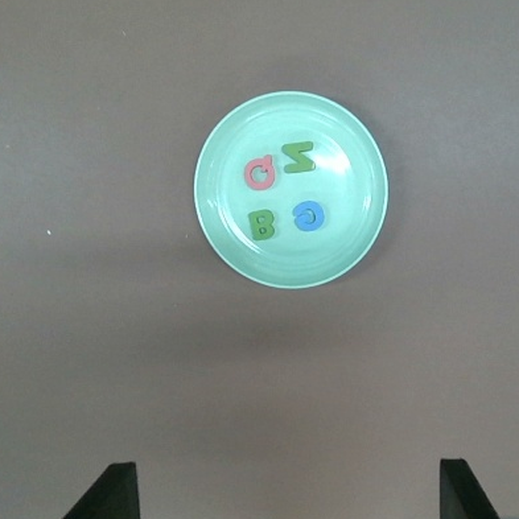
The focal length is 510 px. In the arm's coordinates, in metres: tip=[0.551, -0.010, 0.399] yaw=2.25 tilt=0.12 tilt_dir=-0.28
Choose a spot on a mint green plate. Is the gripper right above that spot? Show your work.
Mint green plate: pixel (291, 174)
Spot straight below the gripper: (343, 274)
Error right in the picture ~ -0.054 m
Error up in the picture ~ 0.103 m
Picture right, in the arm's axes = (cos(yaw), sin(yaw)) = (cos(2.25), sin(2.25)) = (-0.628, 0.778)
Picture up, in the arm's axes = (-sin(yaw), cos(yaw)) = (-0.778, -0.628)
Move = error right * picture right + error up * picture up = -0.054 * (-0.628, 0.778) + 0.103 * (-0.778, -0.628) = (-0.046, -0.107) m
New position = tip + move = (0.551, -0.010) + (-0.046, -0.107) = (0.505, -0.117) m
Length of the move = sqrt((-0.046)**2 + (-0.107)**2) = 0.116 m
Lined up (within 0.02 m)? 0.116 >= 0.02, so no
